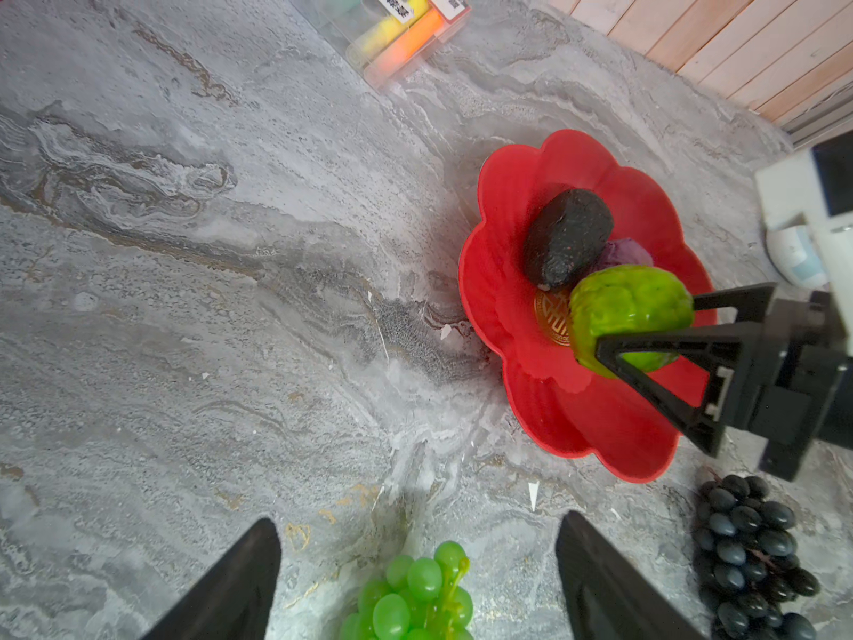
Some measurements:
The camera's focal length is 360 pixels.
> Which vertical rule-of-thirds line is the black-green avocado farther from: right or left?
left
> Suppose the image is cut down the middle and the two halves trade places. Would the bumpy lime-green fruit seen at (631, 316) then sit in the left-hand half?
yes
